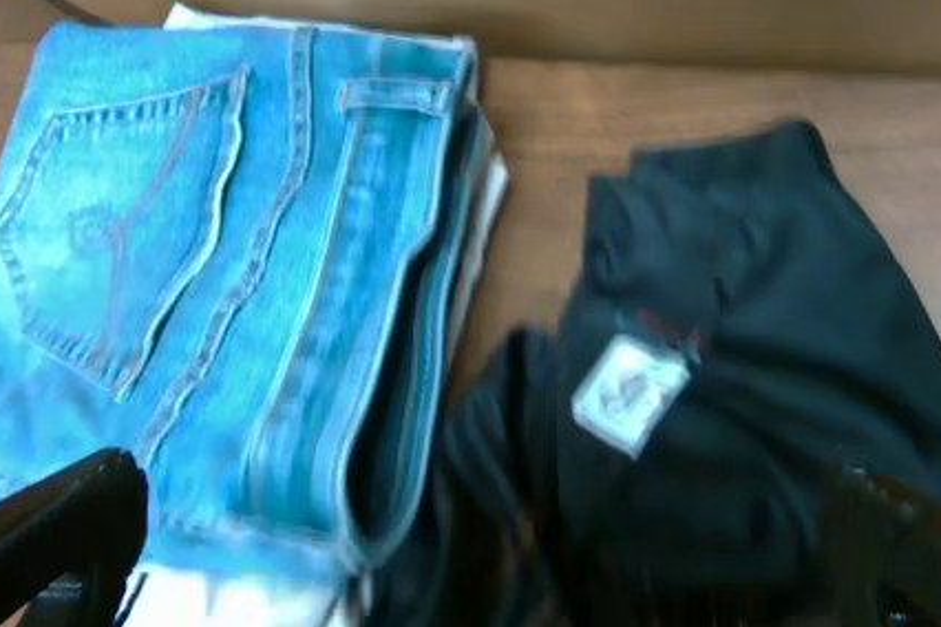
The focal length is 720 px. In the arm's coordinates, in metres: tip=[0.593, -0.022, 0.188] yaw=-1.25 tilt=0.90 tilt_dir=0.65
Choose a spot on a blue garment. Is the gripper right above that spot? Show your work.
Blue garment: pixel (202, 323)
Going straight down, the gripper lands at: (677, 515)
Gap right in the image ~ -0.160 m
Gap up in the image ~ 0.065 m
Image right, in the arm's axes = (cos(yaw), sin(yaw)) = (cos(-1.25), sin(-1.25)) = (0.315, -0.949)
Image up, in the arm's axes = (-sin(yaw), cos(yaw)) = (0.949, 0.315)
Move = gap right * image right + gap up * image up = -0.160 * (0.315, -0.949) + 0.065 * (0.949, 0.315) = (0.011, 0.172) m
New position = tip + move = (0.593, -0.022) + (0.011, 0.172) = (0.604, 0.150) m
Length of the move = sqrt(0.011**2 + 0.172**2) = 0.172 m
Lined up (within 0.02 m)? 0.172 >= 0.02, so no
